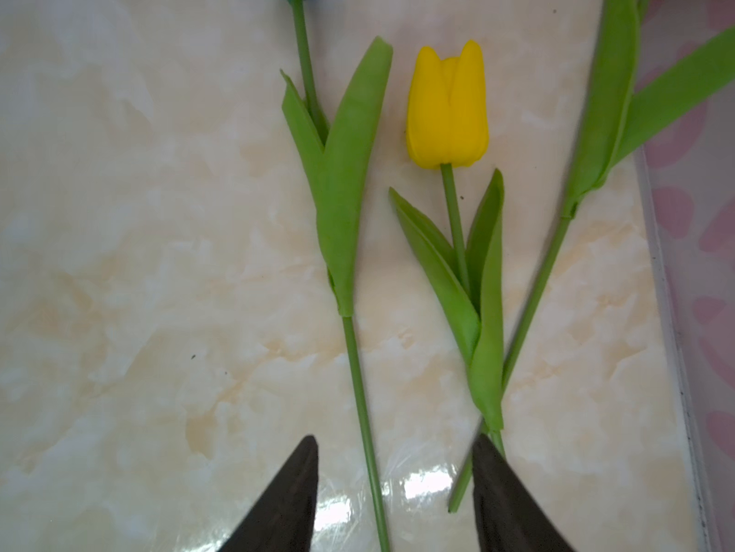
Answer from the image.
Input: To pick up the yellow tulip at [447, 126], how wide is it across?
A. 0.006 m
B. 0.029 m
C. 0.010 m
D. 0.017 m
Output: B. 0.029 m
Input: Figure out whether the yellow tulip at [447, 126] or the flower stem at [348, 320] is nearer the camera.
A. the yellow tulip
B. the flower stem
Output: A. the yellow tulip
